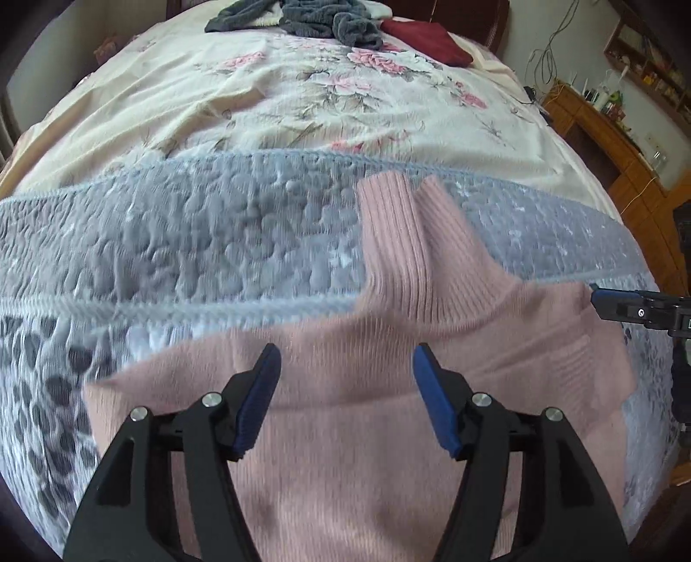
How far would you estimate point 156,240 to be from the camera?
15.6 centimetres

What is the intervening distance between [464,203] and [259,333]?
0.861 ft

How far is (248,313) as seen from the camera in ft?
0.566

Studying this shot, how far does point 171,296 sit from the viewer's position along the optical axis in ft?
0.514

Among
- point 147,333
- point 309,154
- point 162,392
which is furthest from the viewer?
point 309,154

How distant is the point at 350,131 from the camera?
0.877 ft

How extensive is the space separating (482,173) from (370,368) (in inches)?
12.15

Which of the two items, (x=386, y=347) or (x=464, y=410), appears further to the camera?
(x=386, y=347)

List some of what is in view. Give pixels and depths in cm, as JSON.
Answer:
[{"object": "floral sheet", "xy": [302, 108], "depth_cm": 30.4}, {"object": "pink sweater", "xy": [389, 432], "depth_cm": 14.7}]

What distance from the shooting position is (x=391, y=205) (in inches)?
8.55

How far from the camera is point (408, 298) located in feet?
0.592

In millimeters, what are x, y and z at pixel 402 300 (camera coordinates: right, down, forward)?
(38, 11, 178)

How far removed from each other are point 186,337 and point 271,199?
12.6 centimetres

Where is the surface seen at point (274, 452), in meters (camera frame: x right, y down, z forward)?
(-0.040, 0.093, 0.121)

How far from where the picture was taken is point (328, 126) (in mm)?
261

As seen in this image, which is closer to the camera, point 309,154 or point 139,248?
point 139,248

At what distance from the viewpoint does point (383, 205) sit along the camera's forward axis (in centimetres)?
22.1

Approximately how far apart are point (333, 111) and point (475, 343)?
33.6 cm
